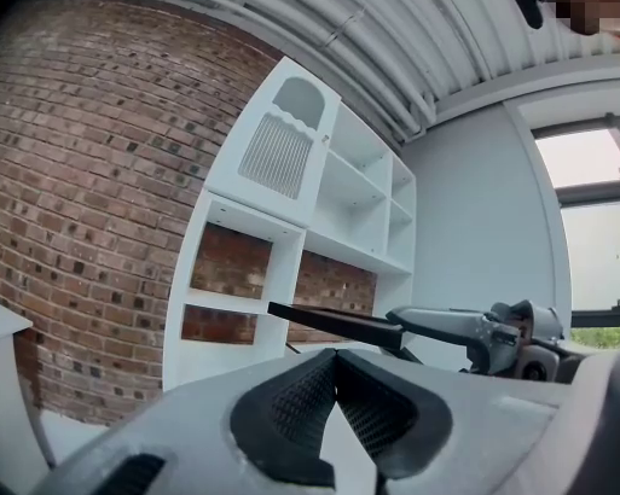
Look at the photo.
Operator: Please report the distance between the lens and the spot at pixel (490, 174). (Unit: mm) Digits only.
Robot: 859
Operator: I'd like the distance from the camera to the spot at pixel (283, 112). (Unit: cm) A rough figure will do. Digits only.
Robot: 52
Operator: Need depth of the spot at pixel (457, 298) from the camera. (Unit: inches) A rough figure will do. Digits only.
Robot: 34
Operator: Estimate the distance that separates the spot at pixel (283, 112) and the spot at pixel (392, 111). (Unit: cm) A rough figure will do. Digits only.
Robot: 127
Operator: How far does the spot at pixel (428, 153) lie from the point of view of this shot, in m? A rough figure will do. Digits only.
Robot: 1.30
